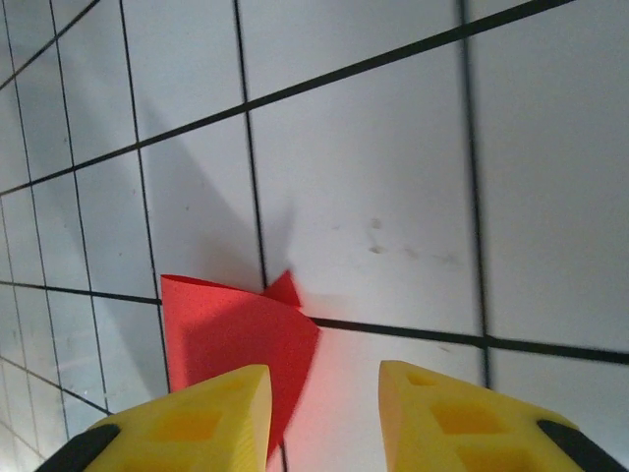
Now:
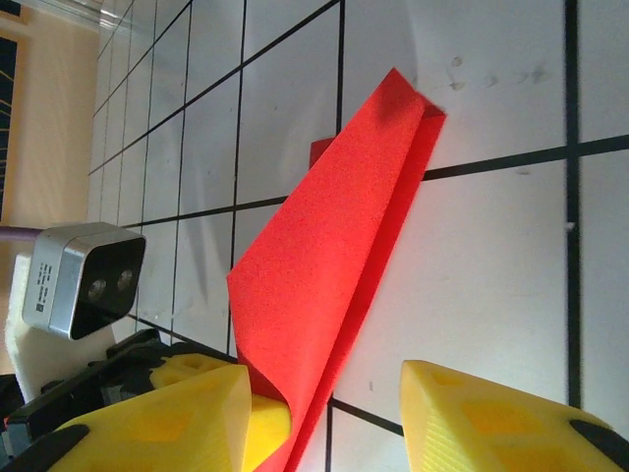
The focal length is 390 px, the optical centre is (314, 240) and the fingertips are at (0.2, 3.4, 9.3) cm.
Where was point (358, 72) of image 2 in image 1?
[278, 213]
